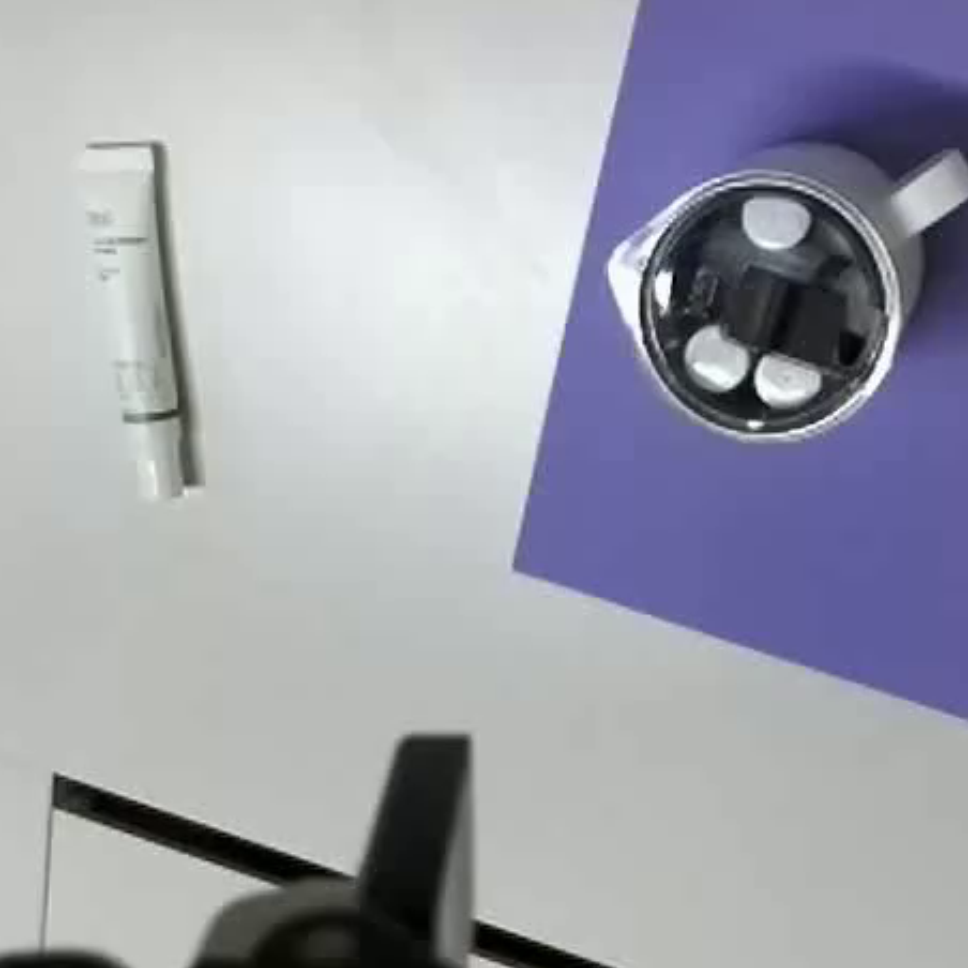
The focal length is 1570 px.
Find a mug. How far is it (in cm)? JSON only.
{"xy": [765, 279], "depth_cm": 49.1}
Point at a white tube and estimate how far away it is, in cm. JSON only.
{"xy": [118, 168], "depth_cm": 62.5}
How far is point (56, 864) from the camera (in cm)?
78.1
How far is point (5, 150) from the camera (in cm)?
64.2
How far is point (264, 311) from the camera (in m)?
0.64
